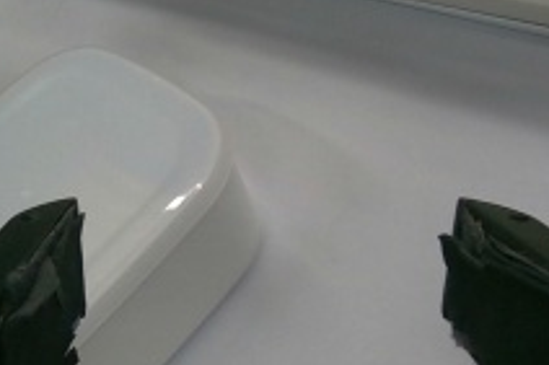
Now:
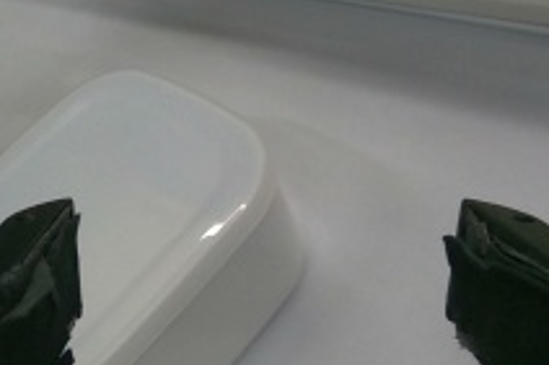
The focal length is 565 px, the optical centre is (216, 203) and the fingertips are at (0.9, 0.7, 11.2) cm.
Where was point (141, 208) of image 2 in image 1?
[98, 186]
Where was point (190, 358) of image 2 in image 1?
[147, 333]
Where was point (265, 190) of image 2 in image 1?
[221, 169]
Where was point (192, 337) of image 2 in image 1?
[150, 313]
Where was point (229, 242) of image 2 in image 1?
[184, 221]
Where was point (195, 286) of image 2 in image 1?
[150, 263]
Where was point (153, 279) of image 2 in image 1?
[108, 257]
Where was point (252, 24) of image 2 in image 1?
[218, 3]
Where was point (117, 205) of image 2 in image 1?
[74, 183]
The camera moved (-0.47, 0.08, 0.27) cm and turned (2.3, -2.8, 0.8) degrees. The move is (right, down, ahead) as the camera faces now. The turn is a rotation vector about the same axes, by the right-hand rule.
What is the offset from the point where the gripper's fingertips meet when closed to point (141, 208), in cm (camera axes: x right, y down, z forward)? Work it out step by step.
Match in image 1: (98, 186)
Lens distortion: small
Without the rotation = (98, 186) rotated by (-2.3, 2.8, -0.8) degrees = (127, 210)
Parallax in x = 127 - 141 = -14 px
Pixels from centre = 127 - 216 = -89 px
Depth = (focal length * move right - pixels from centre * move ahead) / parallax = (565 * (-0.47) - (-89) * 0.27) / (-14) = (-265.55 - (-24.03)) / (-14) = -241.52 / (-14) = 17.3 cm
Right of the camera = (x - centre x) * depth / focal length = (141 - 216) * 17.3 / 565 = -2.3 cm
Down from the camera = (y - centre y) * depth / focal length = (208 - 203) * 17.3 / 565 = 0.2 cm
Offset = (right, down, depth) - fingertips = (-2.3, 0.2, 17.3) - (0.9, 0.7, 11.2) = (-3.2, -0.5, 6.1) cm
If I closed now, would that point be between the fingertips? no
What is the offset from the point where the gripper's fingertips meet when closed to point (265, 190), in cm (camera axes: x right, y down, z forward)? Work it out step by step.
Match in image 1: (221, 169)
Lens distortion: small
Without the rotation = (221, 169) rotated by (-2.3, 2.8, -0.8) degrees = (248, 191)
Parallax in x = 248 - 265 = -17 px
Pixels from centre = 248 - 216 = 32 px
Depth = (focal length * move right - pixels from centre * move ahead) / parallax = (565 * (-0.47) - 32 * 0.27) / (-17) = (-265.55 - 8.64) / (-17) = -274.19 / (-17) = 16.1 cm
Right of the camera = (x - centre x) * depth / focal length = (265 - 216) * 16.1 / 565 = 1.4 cm
Down from the camera = (y - centre y) * depth / focal length = (190 - 203) * 16.1 / 565 = -0.4 cm
Offset = (right, down, depth) - fingertips = (1.4, -0.4, 16.1) - (0.9, 0.7, 11.2) = (0.5, -1.1, 4.9) cm
If I closed now, would that point be between the fingertips? no
